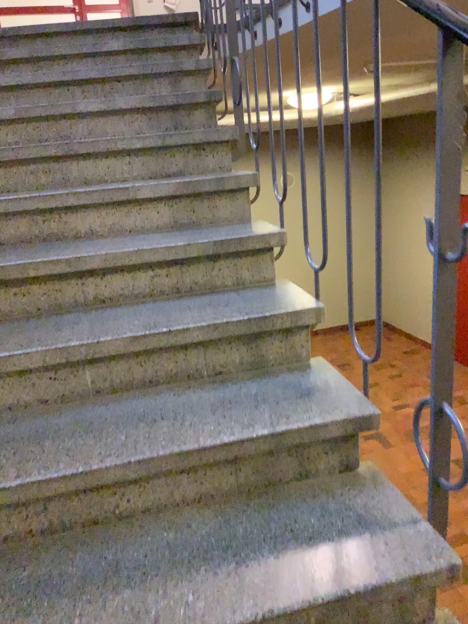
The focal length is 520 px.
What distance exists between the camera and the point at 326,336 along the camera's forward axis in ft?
4.99

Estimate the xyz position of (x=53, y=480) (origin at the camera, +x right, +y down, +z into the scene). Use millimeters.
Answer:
(-366, 357, 1062)

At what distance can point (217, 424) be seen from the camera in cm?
116

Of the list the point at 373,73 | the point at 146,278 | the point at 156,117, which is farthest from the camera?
the point at 156,117

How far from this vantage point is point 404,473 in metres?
1.19

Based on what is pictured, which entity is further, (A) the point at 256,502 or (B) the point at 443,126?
(A) the point at 256,502

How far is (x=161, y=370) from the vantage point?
1382mm

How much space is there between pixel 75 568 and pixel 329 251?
947 mm

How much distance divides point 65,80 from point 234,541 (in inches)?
90.1

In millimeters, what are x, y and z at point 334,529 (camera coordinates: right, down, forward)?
(206, 456, 1062)

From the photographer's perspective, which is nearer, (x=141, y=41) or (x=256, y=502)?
(x=256, y=502)

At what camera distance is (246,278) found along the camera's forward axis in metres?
1.67

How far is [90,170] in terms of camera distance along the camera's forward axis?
6.84ft

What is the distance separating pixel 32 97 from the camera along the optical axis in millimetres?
2379

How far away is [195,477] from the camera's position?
116 cm

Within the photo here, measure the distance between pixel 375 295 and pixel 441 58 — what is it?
1.81ft

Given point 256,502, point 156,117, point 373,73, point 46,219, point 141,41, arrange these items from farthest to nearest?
point 141,41
point 156,117
point 46,219
point 373,73
point 256,502

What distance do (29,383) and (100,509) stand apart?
0.38m

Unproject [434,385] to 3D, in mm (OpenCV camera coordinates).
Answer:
(380, 151, 985)

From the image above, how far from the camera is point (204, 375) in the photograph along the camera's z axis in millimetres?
1411

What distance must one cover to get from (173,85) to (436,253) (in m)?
1.84

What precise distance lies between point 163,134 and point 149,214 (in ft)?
1.54

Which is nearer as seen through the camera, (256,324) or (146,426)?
(146,426)
